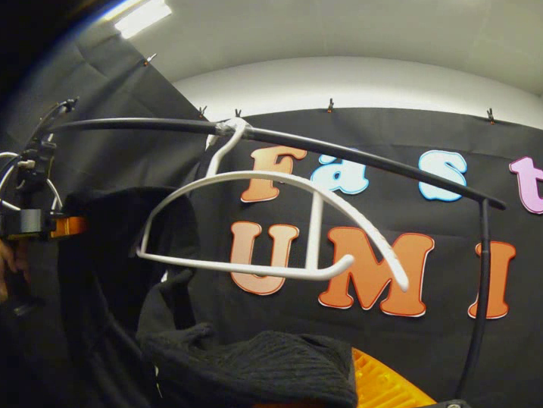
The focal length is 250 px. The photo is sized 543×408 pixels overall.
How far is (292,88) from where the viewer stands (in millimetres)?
1415

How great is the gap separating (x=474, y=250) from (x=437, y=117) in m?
0.677

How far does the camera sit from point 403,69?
1336 millimetres

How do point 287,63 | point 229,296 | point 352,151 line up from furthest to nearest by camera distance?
1. point 287,63
2. point 229,296
3. point 352,151

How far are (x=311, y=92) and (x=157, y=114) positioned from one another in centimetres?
87.7

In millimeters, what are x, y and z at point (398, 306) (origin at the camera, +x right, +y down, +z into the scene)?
(402, 379, 642)

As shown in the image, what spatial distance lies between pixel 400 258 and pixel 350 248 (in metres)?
0.183

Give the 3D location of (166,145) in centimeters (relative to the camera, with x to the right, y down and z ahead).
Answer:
(-52.2, -32.4, 108.2)

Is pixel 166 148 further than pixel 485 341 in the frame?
Yes

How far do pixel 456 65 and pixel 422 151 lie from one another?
4.808ft

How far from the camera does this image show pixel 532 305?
15.00 inches

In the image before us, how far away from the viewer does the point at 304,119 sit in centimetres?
112.8

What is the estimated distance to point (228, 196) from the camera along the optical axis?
3.859ft

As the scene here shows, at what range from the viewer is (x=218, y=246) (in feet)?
3.629

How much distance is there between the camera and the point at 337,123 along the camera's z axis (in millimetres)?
1042

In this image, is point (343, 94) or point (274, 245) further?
point (343, 94)

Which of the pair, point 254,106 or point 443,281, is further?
point 254,106

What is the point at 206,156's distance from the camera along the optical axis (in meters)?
1.255

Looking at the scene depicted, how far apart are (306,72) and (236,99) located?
1.712 ft

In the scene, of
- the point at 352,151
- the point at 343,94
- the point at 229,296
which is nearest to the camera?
the point at 352,151

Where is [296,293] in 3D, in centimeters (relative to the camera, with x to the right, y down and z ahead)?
(8.0, 36.6, 82.0)

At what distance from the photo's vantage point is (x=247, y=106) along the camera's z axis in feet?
4.920

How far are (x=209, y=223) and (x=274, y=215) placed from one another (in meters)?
0.339
